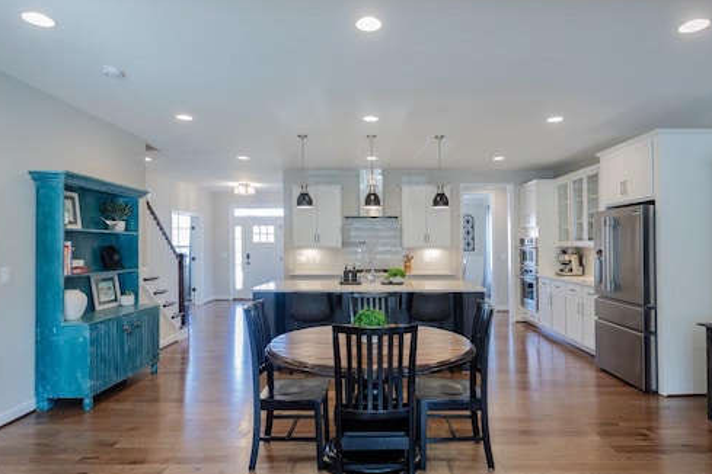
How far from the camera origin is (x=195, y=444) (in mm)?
3107

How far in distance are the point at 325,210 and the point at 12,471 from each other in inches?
210

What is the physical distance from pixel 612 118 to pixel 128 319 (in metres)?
5.29

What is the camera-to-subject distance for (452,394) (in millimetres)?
2745

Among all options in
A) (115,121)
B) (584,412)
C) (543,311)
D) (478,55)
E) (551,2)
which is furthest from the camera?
(543,311)

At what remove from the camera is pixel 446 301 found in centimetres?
480

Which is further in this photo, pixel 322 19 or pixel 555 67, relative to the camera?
pixel 555 67

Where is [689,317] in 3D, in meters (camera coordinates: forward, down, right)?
(4.05, 0.73, 3.02)

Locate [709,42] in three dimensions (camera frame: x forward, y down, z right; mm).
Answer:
(2954, -1264, 2304)

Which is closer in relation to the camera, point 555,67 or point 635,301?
point 555,67

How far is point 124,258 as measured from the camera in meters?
5.00

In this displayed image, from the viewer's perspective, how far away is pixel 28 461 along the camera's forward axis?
2.86 meters

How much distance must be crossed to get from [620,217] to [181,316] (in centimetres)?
598

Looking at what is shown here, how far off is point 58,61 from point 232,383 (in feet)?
10.3

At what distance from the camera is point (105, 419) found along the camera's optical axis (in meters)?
3.58

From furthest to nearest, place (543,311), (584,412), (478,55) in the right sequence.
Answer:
(543,311) > (584,412) > (478,55)

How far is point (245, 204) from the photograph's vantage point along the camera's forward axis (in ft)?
35.7

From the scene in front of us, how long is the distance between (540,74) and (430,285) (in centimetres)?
265

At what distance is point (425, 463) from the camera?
274 centimetres

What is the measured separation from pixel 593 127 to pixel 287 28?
3.78m

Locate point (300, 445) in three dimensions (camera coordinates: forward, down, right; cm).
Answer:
(310, 146, -39)

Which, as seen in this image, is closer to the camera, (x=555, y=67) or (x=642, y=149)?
(x=555, y=67)

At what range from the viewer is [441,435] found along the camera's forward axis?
322 cm
